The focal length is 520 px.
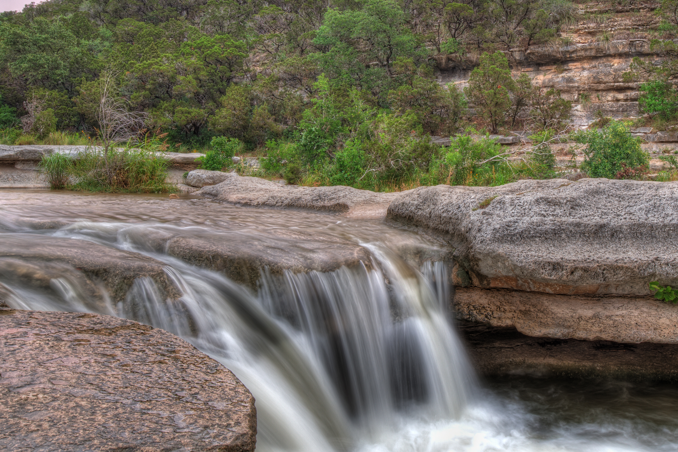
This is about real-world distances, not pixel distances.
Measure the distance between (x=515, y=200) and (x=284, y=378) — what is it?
122 inches

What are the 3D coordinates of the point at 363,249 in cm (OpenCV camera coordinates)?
(30, 20, 562)

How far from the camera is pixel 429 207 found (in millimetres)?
6598

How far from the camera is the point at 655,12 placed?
2740cm

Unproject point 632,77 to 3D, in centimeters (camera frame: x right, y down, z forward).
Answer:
(1649, -828, 2600)

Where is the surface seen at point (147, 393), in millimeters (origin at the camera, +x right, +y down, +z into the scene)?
(-814, 716, 2748)

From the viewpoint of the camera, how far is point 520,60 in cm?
3143

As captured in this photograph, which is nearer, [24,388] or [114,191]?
[24,388]

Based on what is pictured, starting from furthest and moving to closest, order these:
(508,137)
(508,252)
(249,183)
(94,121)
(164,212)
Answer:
(94,121) → (508,137) → (249,183) → (164,212) → (508,252)

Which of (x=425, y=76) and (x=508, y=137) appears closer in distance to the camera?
(x=508, y=137)

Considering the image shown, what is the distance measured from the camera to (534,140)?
15.6 m

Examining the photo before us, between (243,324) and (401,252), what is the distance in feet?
5.78

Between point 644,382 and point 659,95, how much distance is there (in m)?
24.4

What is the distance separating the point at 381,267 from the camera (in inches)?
219

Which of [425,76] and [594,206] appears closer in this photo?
[594,206]

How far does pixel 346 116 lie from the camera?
13.9 m

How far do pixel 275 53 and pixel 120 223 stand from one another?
3092cm

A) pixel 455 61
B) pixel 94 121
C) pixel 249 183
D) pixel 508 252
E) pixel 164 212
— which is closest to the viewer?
pixel 508 252

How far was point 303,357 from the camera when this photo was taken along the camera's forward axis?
16.4ft

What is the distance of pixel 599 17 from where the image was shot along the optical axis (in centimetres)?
3261

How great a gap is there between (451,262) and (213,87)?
28.2 m

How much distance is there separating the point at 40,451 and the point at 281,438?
6.72ft

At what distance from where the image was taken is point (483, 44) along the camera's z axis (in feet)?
109
